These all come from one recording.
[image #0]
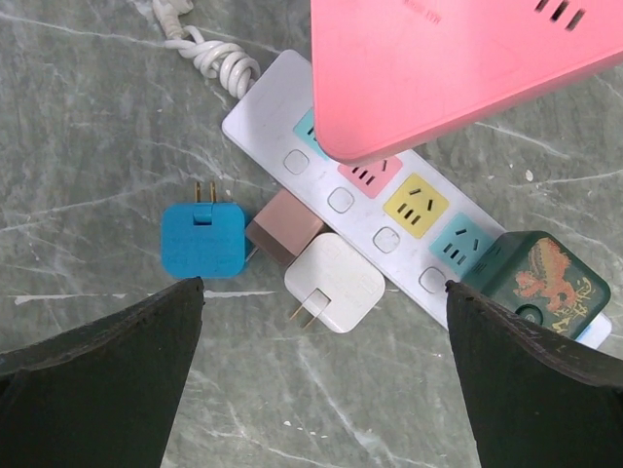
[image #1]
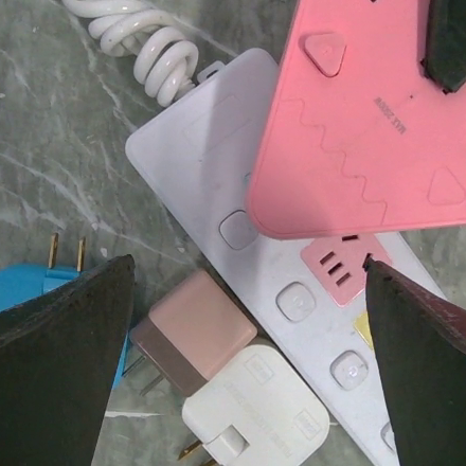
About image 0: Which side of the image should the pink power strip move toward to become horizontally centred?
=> left
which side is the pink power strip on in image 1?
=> right
